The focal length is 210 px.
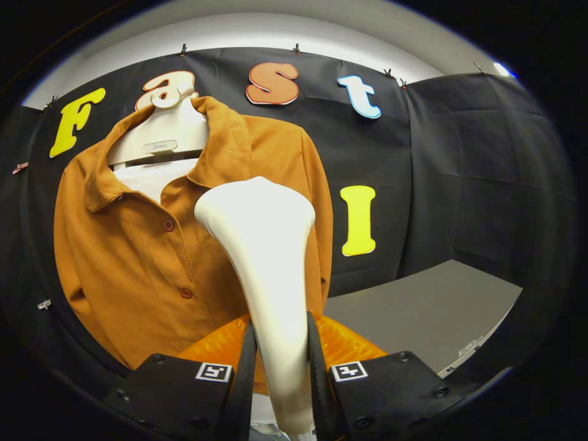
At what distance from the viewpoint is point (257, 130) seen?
0.24 meters

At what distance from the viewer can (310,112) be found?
0.70 meters

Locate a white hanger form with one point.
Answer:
(162,136)

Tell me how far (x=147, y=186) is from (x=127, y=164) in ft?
0.20

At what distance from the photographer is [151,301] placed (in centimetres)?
19.8

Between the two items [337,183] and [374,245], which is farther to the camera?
[374,245]

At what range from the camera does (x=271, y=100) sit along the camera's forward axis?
2.089 feet

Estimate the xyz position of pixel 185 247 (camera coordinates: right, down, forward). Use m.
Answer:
(-0.124, 0.034, 0.211)

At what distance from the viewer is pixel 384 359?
6.1 cm

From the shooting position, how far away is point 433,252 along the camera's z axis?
91.7 centimetres

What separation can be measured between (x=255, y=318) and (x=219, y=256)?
0.14 m

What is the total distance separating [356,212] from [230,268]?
709mm

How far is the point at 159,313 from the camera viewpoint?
202mm

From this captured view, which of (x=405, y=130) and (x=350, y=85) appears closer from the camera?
(x=350, y=85)

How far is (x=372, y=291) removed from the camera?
0.44 m

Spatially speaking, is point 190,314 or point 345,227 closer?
point 190,314

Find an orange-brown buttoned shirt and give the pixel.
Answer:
(140, 265)

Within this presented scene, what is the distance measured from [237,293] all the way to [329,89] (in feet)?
3.02

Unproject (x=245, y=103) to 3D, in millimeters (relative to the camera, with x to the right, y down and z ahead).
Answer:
(-164, -481, 610)
